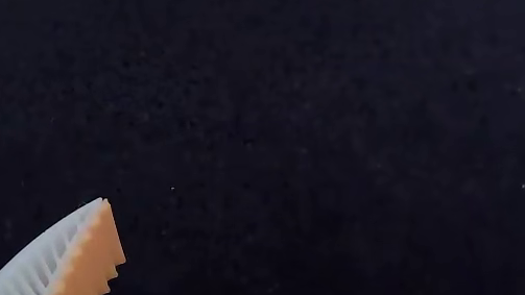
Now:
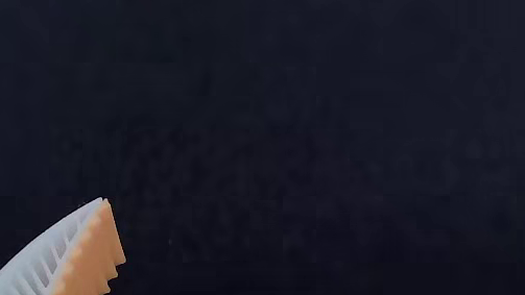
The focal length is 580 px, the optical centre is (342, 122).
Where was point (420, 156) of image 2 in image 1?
[451, 37]
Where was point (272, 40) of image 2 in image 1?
out of view
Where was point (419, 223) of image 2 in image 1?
[452, 108]
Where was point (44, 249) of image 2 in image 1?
on the gripper
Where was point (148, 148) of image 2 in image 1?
[144, 24]
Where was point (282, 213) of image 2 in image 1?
[296, 91]
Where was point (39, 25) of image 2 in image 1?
out of view
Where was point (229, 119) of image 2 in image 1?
out of view
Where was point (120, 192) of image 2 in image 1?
[110, 71]
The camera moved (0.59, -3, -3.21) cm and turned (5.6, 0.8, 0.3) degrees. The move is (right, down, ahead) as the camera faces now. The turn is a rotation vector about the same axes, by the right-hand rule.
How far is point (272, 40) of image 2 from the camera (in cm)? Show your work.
Match in image 1: out of view, so can't triangulate
Depth: about 30.8 cm
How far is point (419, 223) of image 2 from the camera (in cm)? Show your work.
Match in image 1: (452, 108)
Lens distortion: small
With the camera's turn undone = (452, 108) rotated by (-5.6, -0.8, -0.3) degrees = (444, 164)
Disparity in y = 164 - 223 = -59 px
Pixels from centre = 164 - 122 = 42 px
Depth = (focal length * move down - pixels from centre * move ahead) / disparity = (580 * (-3) - 42 * (-3.21)) / (-59) = (-1740 - (-134.82)) / (-59) = -1605.18 / (-59) = 27.2 cm
